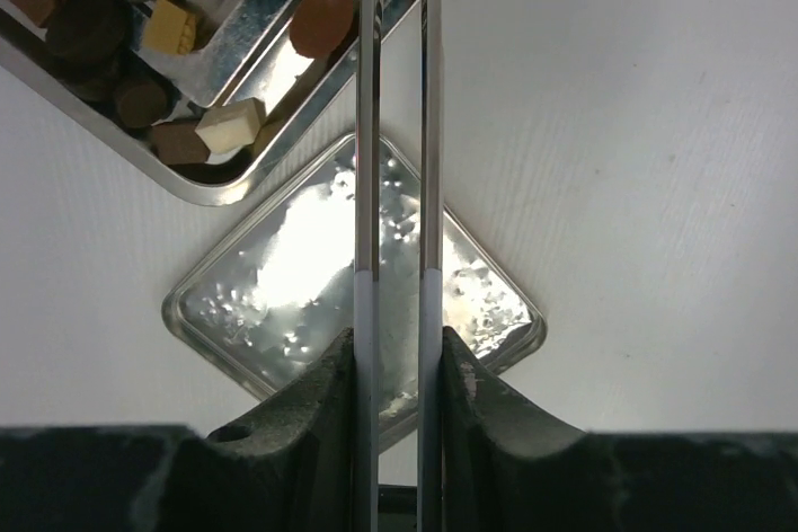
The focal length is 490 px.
Operator: Would the NumPy slice img[:, :img.shape[1] // 2] include the chocolate at pixel (180,147)? Format: JSON
Robot: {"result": "yes"}
Operator: Which side of the image, left or right, is farther from the chocolate at pixel (180,147)? Format: JSON
Robot: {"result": "right"}
